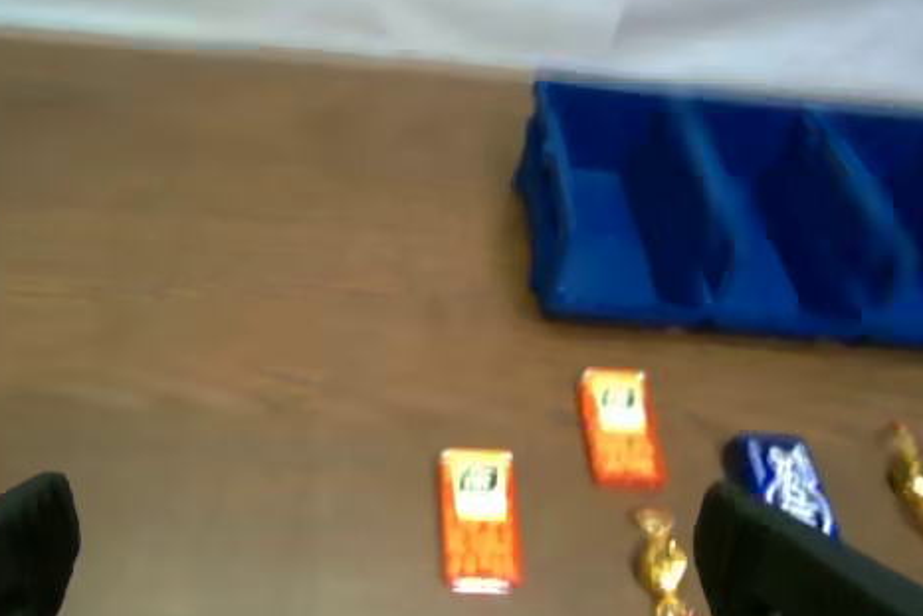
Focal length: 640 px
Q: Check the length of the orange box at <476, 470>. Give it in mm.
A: ~67 millimetres
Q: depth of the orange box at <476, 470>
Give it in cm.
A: ~33.1 centimetres
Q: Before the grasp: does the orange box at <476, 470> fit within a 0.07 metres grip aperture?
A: yes
